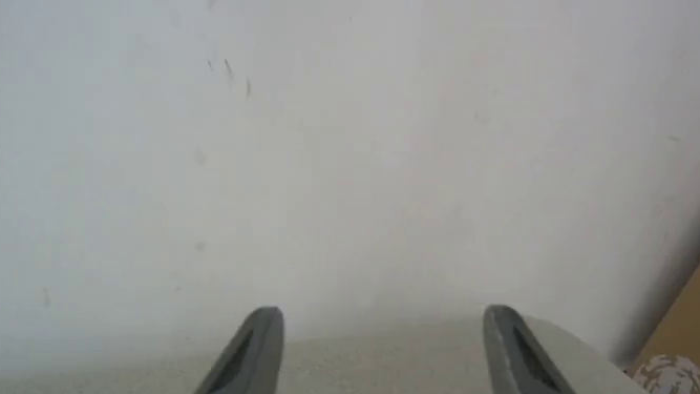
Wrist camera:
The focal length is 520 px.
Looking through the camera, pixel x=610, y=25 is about 588 mm away.
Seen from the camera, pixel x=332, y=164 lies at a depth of 509 mm.
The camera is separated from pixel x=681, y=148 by 753 mm.
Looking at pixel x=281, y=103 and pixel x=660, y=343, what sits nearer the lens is pixel x=281, y=103.
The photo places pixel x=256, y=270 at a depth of 522 mm.
